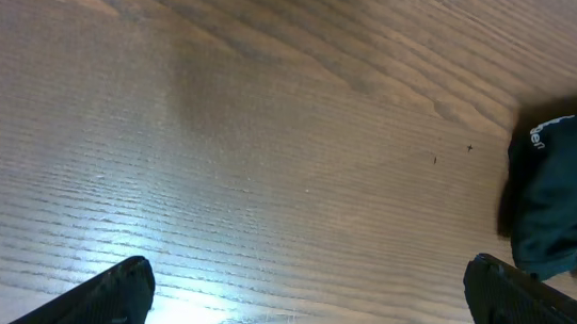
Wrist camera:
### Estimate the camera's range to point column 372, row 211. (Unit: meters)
0.281 meters

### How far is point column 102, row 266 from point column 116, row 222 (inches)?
1.2 inches

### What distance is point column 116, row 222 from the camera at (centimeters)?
23.3 centimeters

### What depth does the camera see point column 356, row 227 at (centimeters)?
27.9 centimeters

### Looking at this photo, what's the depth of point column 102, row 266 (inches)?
9.2 inches

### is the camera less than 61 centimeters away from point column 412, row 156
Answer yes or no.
yes

